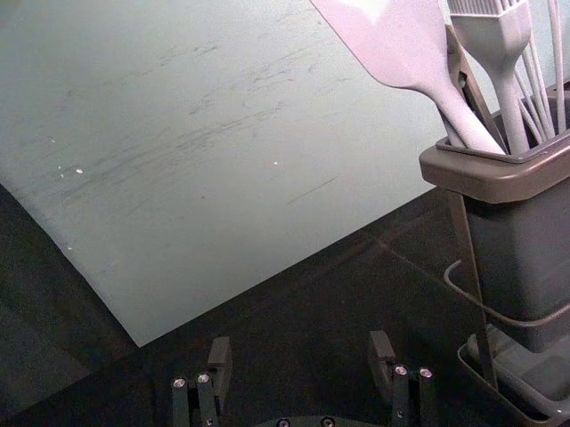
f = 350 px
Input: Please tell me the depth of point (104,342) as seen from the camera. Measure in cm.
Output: 64.4 centimeters
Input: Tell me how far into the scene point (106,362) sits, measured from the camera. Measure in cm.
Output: 63.9 centimeters
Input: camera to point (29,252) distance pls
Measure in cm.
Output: 56.0 centimeters
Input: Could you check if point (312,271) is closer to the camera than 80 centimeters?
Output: yep
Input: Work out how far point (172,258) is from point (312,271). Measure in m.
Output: 0.378 meters
